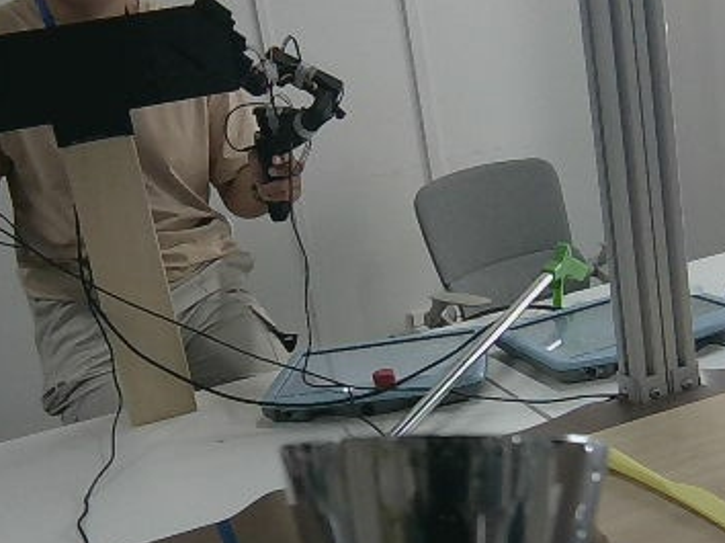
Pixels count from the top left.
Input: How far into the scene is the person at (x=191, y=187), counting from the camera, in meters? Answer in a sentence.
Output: The camera depth at the person at (x=191, y=187) is 1.8 meters.
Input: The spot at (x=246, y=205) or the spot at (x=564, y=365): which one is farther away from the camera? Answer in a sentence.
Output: Between the spot at (x=246, y=205) and the spot at (x=564, y=365), the greater distance from the camera belongs to the spot at (x=246, y=205).
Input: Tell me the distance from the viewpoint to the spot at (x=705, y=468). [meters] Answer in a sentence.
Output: The image puts the spot at (x=705, y=468) at a depth of 0.7 meters.
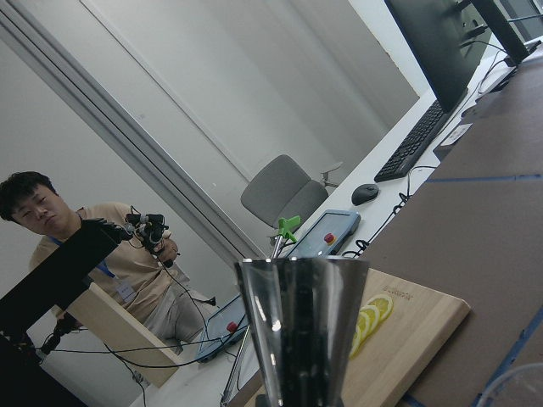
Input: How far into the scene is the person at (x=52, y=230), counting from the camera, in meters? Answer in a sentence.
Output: The camera depth at the person at (x=52, y=230) is 1.5 meters.
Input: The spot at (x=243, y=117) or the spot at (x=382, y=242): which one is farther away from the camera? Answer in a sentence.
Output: Between the spot at (x=243, y=117) and the spot at (x=382, y=242), the greater distance from the camera belongs to the spot at (x=243, y=117).
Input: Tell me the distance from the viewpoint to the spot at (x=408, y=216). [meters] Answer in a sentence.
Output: The image puts the spot at (x=408, y=216) at a depth of 0.8 meters.
